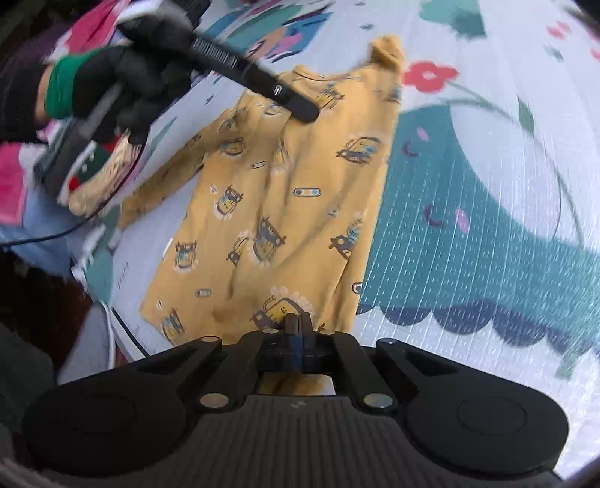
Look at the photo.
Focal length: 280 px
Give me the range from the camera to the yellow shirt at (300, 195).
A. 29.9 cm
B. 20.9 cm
B

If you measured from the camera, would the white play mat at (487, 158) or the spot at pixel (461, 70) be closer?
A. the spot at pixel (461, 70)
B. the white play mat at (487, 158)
B

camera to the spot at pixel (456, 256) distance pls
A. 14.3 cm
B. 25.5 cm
A

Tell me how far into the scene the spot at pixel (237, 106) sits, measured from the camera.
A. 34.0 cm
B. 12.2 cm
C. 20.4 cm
A

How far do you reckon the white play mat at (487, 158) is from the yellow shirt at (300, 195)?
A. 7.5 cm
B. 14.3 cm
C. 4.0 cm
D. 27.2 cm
B

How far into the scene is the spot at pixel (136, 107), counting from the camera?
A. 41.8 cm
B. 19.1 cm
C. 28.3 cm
B

